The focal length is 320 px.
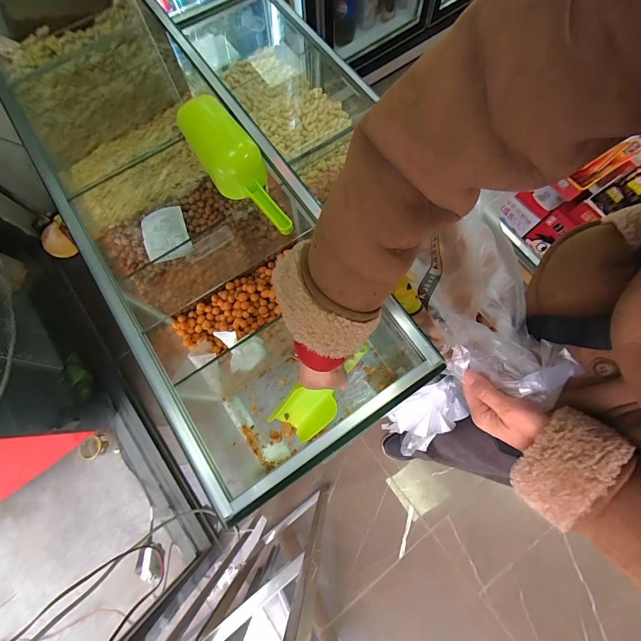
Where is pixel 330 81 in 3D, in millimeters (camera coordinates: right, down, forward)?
(28, -664, 894)

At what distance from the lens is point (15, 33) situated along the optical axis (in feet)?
3.039

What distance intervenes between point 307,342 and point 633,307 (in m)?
0.241

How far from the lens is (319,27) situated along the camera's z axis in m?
1.250

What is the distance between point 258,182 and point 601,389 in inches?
18.48

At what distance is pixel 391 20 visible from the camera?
1431mm

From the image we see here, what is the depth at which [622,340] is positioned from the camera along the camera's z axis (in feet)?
0.665

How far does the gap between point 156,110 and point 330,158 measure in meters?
0.355

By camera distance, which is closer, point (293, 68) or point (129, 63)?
point (129, 63)

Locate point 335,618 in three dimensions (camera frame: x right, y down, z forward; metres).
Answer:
(0.046, 0.918, 0.991)

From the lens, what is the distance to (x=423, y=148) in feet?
0.664

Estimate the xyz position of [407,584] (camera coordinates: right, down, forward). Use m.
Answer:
(0.278, 0.849, 1.034)

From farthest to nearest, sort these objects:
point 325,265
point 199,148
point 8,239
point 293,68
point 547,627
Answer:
point 8,239 → point 547,627 → point 293,68 → point 199,148 → point 325,265

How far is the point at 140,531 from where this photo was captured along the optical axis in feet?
3.400

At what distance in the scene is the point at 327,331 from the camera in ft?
1.014

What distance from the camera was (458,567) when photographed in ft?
3.399

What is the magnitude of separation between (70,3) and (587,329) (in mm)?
1451

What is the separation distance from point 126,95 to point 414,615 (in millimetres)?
1528

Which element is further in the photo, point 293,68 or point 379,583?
point 379,583

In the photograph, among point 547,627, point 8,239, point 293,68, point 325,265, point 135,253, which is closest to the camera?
point 325,265

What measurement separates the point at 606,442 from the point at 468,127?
0.944ft

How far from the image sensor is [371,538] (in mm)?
1078

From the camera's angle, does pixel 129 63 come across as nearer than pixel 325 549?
Yes
